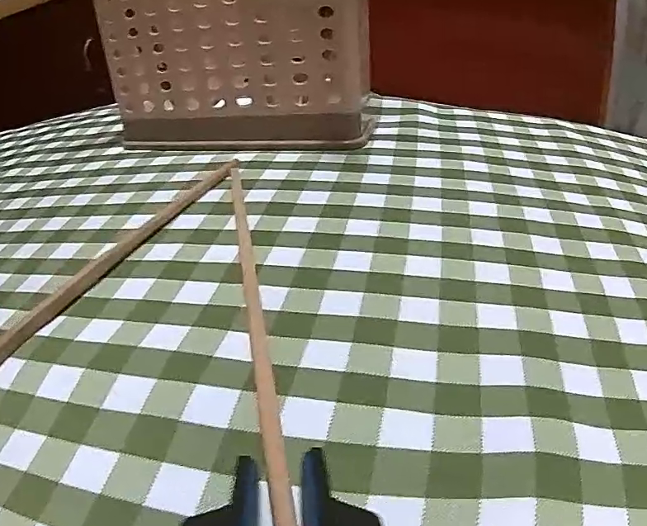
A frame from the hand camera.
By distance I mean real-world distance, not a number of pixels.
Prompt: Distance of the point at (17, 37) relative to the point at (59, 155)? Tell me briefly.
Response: 564 mm

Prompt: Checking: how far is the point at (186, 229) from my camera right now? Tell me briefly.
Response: 237 mm or so.

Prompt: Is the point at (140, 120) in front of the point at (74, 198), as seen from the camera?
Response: Nope

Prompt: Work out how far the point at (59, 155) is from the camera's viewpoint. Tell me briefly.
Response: The depth is 370 mm.

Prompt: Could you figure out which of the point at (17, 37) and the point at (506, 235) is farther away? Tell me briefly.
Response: My answer is the point at (17, 37).

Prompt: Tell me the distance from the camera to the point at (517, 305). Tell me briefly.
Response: 179 mm from the camera.

